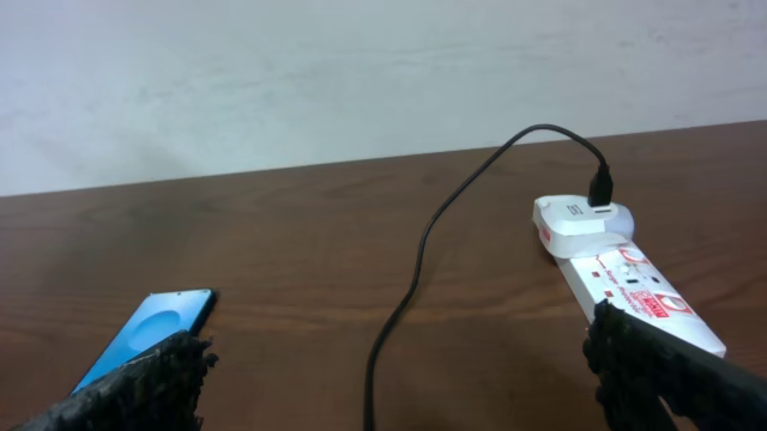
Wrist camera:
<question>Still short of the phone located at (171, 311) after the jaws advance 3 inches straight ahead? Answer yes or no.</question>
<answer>yes</answer>
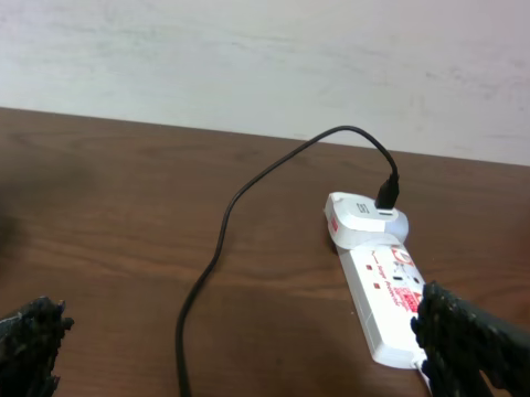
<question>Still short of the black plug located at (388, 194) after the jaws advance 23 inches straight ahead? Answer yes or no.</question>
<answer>no</answer>
